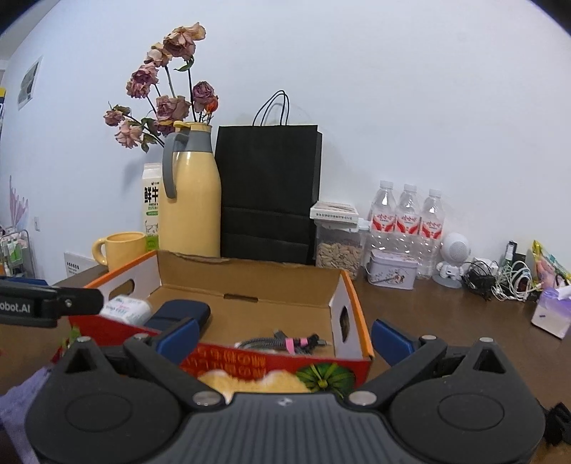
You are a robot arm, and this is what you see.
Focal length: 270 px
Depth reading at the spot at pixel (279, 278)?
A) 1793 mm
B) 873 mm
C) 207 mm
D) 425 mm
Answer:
D
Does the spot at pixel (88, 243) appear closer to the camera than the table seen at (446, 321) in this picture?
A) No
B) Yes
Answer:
A
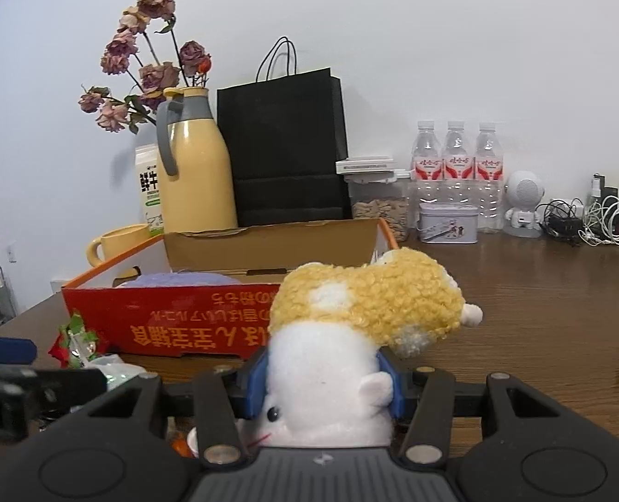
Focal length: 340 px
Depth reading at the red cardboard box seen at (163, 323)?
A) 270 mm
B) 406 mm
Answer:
A
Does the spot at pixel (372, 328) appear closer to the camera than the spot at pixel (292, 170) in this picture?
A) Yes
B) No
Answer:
A
